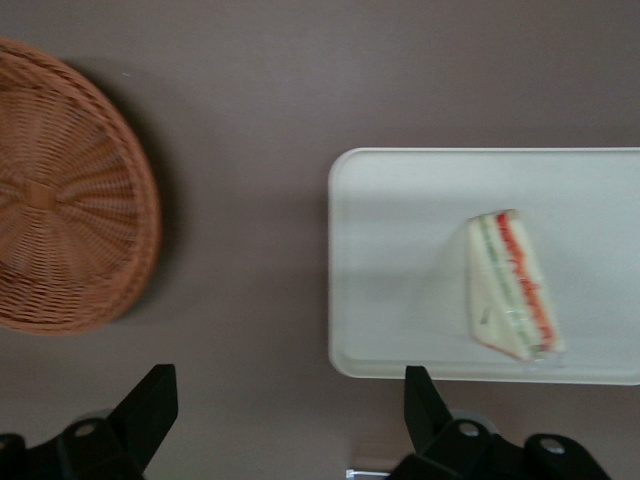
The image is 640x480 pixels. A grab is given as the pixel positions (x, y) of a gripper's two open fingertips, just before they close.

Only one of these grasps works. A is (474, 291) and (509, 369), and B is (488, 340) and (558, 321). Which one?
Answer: B

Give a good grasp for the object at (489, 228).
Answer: [[492, 319], [556, 315]]

